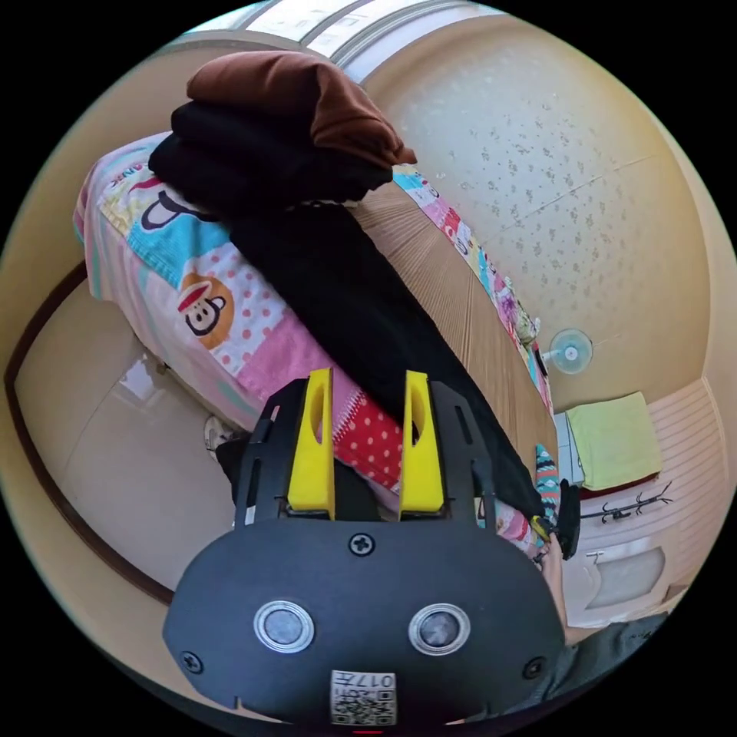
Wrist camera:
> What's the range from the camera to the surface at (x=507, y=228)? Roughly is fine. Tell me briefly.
1.19 m.
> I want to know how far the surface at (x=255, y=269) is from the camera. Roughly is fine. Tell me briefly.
0.21 m, roughly.
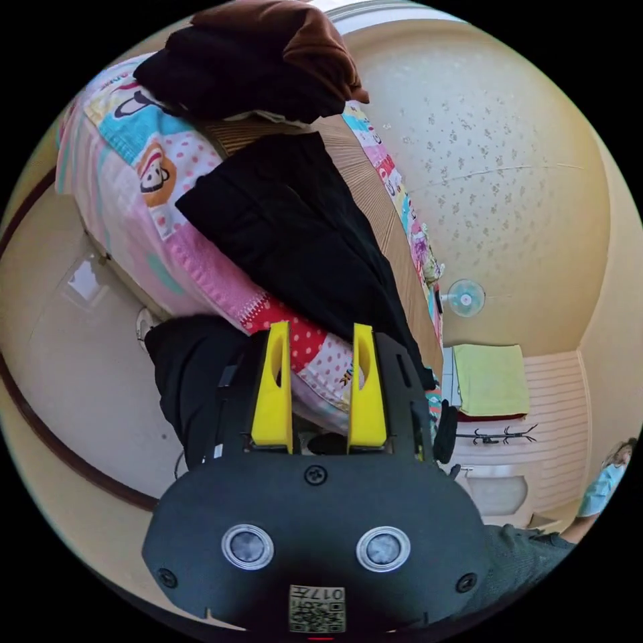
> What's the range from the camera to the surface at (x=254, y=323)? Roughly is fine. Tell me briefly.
0.21 m.
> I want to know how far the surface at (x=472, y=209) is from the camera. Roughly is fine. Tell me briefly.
1.14 m, roughly.
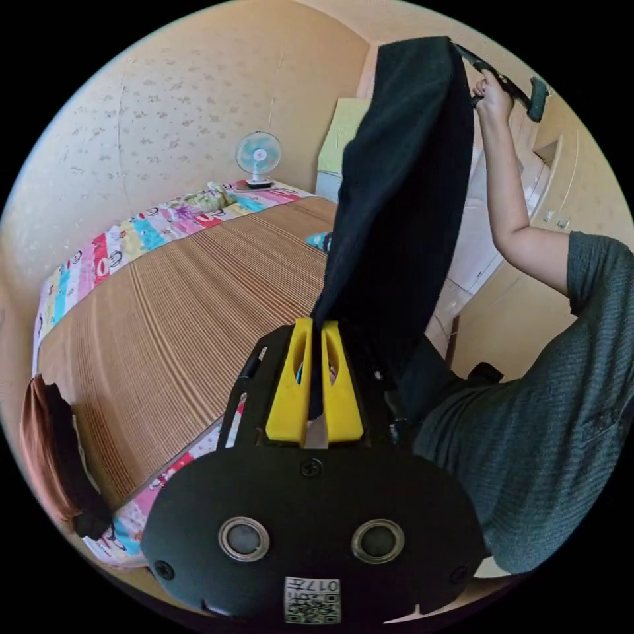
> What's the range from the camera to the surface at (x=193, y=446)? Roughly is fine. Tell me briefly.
0.32 m.
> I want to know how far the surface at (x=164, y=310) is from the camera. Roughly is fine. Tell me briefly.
0.50 m, roughly.
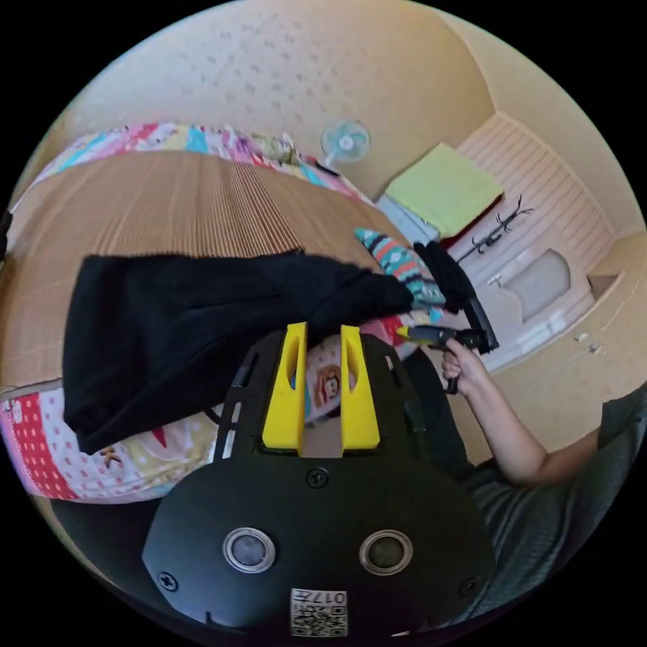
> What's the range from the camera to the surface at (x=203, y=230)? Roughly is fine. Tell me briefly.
0.30 m.
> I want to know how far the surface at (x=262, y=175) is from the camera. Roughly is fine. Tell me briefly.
0.60 m, roughly.
